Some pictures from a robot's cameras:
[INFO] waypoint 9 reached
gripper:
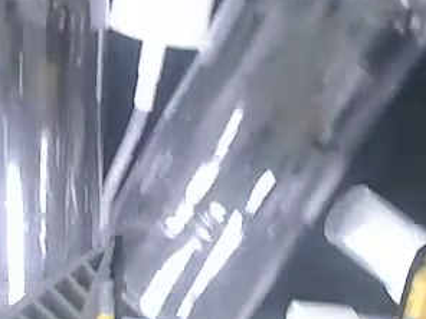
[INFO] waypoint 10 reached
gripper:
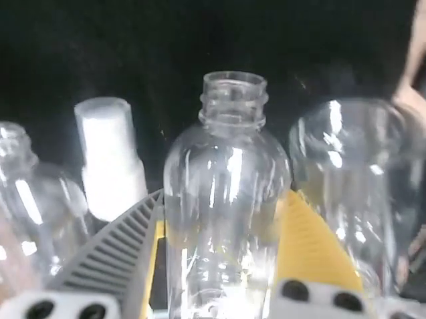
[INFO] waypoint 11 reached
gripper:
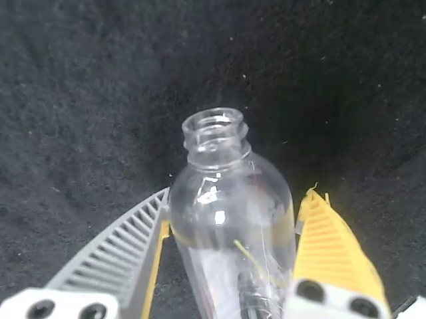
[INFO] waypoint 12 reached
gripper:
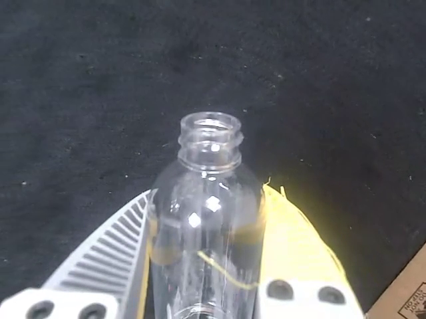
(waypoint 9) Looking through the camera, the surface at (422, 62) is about 0.172 m away.
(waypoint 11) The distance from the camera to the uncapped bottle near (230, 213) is 0.099 m.
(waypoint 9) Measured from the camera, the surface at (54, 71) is 0.150 m away.
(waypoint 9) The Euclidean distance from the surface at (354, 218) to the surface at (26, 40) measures 0.099 m.
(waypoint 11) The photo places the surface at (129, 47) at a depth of 0.103 m.
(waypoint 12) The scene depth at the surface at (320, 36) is 0.165 m.
